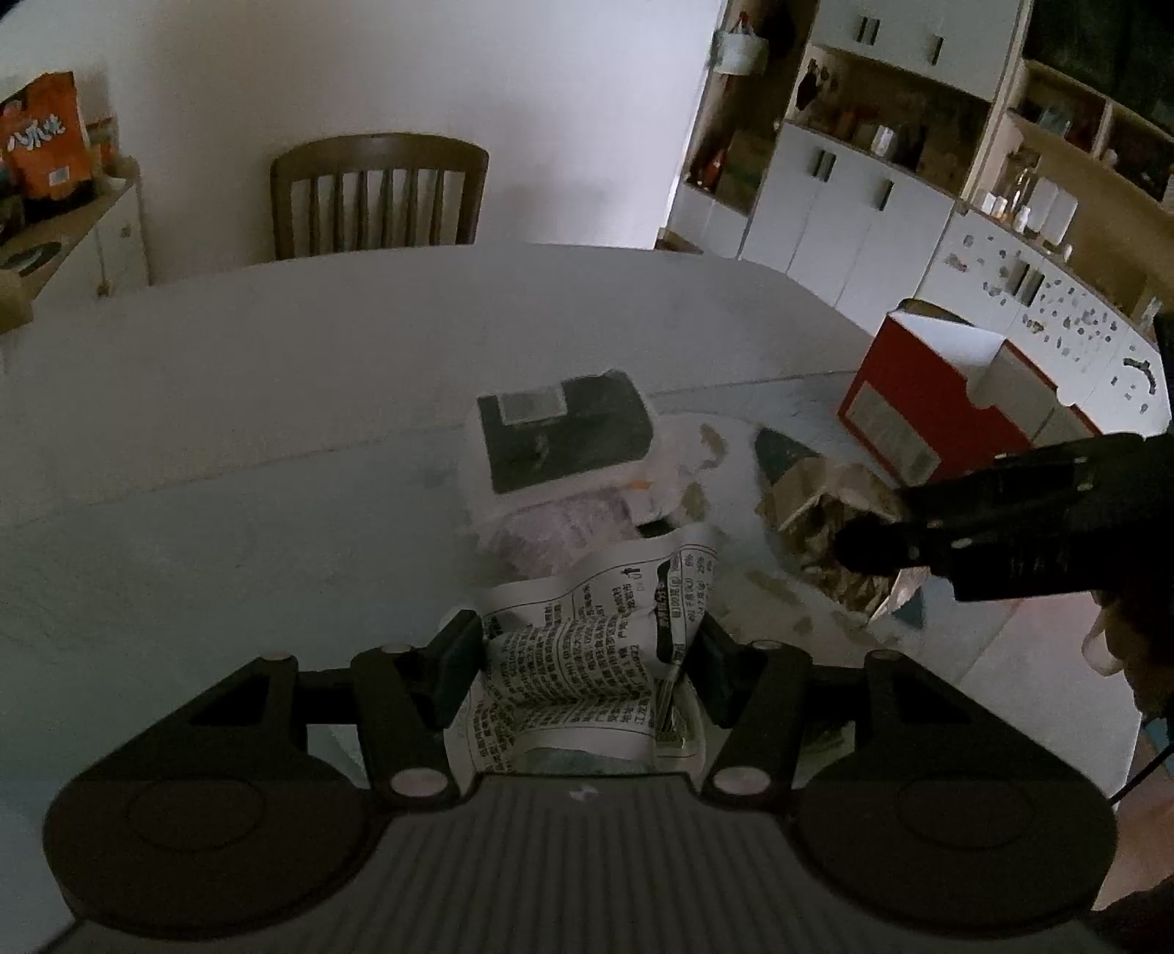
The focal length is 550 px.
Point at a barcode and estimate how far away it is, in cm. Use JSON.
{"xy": [548, 402], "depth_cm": 26.5}
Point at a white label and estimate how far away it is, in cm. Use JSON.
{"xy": [894, 439], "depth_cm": 40.1}
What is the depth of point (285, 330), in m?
0.386
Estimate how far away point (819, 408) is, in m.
0.462
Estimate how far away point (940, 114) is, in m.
1.608
